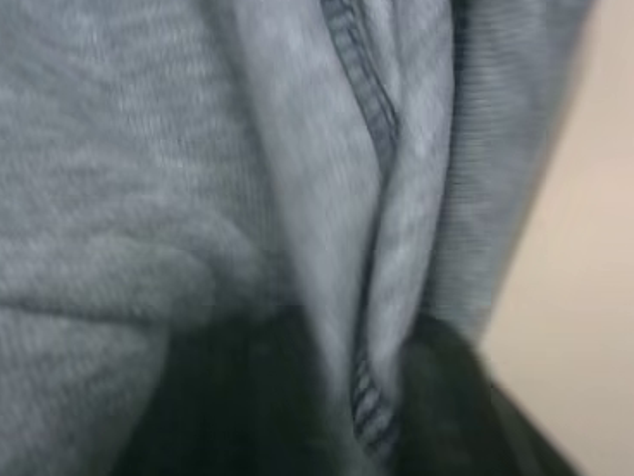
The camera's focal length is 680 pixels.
How far into the scene is the point at (347, 75), counting from the camera (centimetres)?
Answer:
8.0 cm
Of the point at (471, 183) and the point at (435, 469), which lies nearer to the camera?
Answer:
the point at (435, 469)
What's the z-distance of the point at (460, 471) from the camera (centimetres)?
Answer:
6.5 cm
is the point at (111, 261) further away than 10 cm from cam
Answer:
no
